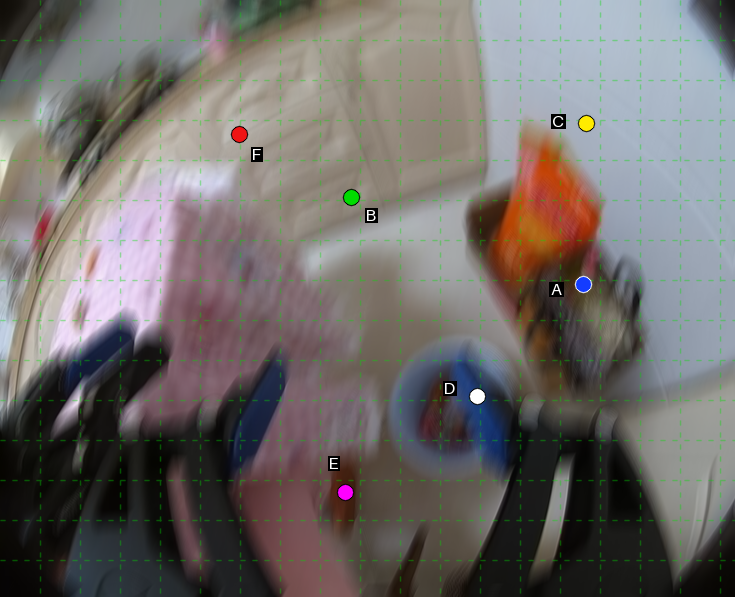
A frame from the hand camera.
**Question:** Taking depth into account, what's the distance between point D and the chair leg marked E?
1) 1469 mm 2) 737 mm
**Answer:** 2)

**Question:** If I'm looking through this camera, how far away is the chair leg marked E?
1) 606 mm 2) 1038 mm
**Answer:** 1)

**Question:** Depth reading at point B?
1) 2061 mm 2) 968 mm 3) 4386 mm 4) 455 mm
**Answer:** 2)

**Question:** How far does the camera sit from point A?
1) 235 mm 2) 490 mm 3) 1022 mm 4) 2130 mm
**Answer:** 2)

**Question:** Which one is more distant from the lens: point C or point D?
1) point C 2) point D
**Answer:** 1)

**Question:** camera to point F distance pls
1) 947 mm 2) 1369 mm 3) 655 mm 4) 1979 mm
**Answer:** 3)

